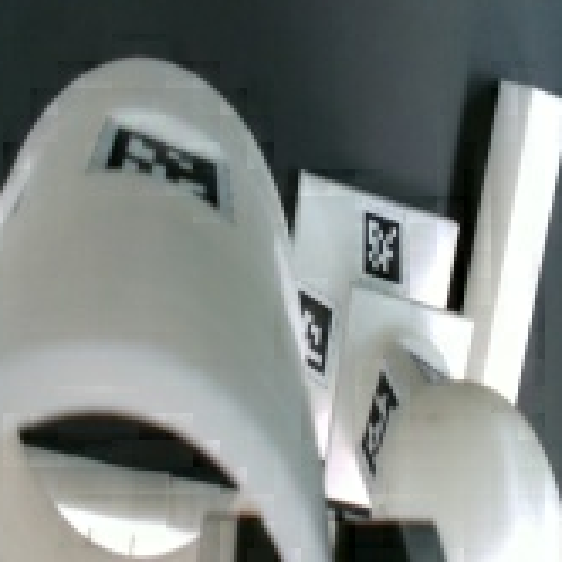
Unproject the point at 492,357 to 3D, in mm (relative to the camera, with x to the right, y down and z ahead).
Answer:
(108, 22, 274)

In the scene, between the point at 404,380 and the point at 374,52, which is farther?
the point at 374,52

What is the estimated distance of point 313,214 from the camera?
26.7cm

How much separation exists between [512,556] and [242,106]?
169 millimetres

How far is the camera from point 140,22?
0.834 feet

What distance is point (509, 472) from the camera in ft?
0.520

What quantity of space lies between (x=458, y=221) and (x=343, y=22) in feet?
0.292

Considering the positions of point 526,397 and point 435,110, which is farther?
point 526,397

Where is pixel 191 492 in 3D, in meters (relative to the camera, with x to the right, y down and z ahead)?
(-0.048, 0.063, 0.284)

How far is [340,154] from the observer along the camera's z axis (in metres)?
0.277

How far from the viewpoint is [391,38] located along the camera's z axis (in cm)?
27.2

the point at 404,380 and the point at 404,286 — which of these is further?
the point at 404,286

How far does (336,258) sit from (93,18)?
0.436 ft

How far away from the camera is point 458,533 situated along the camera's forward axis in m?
0.159

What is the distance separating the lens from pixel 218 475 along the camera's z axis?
29.4 cm

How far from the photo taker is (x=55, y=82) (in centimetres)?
25.3
